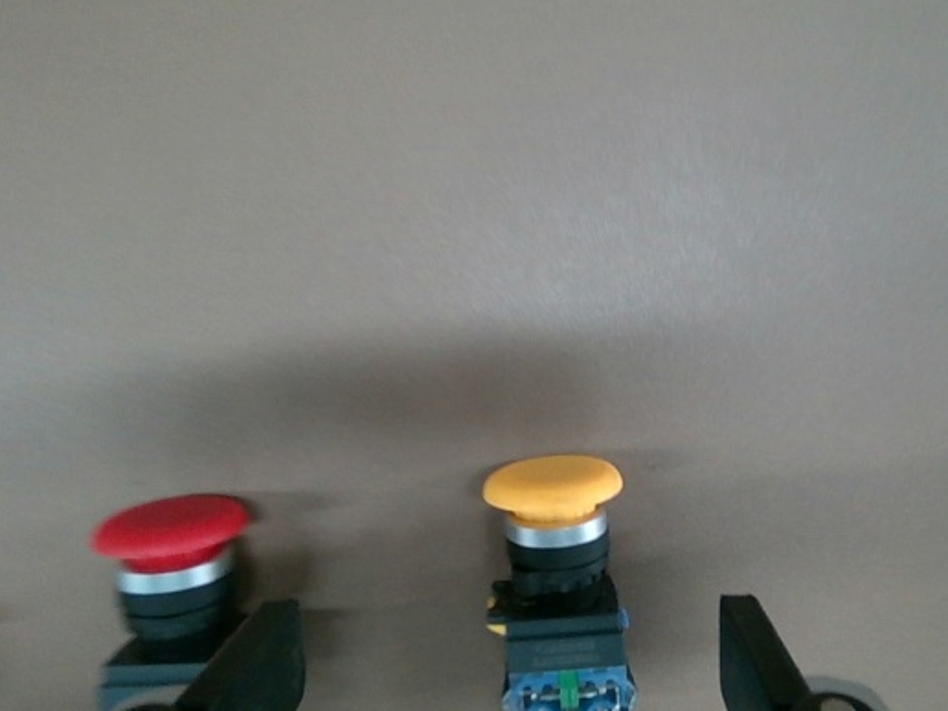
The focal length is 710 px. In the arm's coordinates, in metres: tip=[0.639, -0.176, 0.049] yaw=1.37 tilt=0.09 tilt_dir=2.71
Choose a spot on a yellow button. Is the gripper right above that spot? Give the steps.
Yellow button: at (546, 487)
Going straight down, the gripper lands at: (515, 553)
Error right in the image ≈ 0.009 m
Error up in the image ≈ 0.019 m
Image right, in the arm's axes = (cos(yaw), sin(yaw)) = (cos(1.37), sin(1.37)) = (0.199, 0.980)
Image up, in the arm's axes = (-sin(yaw), cos(yaw)) = (-0.980, 0.199)
Move = error right · image right + error up · image up = 0.009 · (0.199, 0.980) + 0.019 · (-0.980, 0.199) = (-0.017, 0.013) m
New position = tip + move = (0.639, -0.176) + (-0.017, 0.013) = (0.622, -0.163) m
Length of the move = √((-0.017)² + 0.013²) = 0.021 m
Lined up (within 0.02 m)? 0.021 ≥ 0.02, so no
